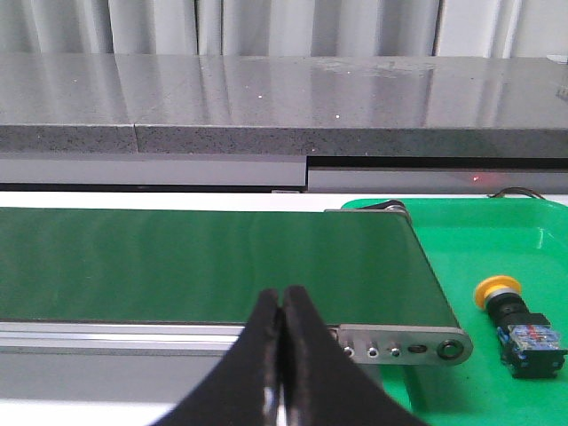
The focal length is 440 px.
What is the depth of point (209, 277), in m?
0.319
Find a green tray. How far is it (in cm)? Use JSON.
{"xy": [497, 240], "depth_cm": 49.3}
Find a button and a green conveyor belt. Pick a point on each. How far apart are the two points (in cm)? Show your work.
Button: pixel (516, 324), depth: about 33.0 cm
Green conveyor belt: pixel (214, 261), depth: about 33.7 cm
Offset across the image: about 23.2 cm
Depth offset = 33.7 - 33.0 = 0.7 cm
Distance = sqrt(offset across the image^2 + depth offset^2) = sqrt(23.2^2 + 0.7^2) = 23.2 cm
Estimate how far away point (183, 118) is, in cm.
59.1
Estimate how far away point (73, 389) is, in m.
0.312
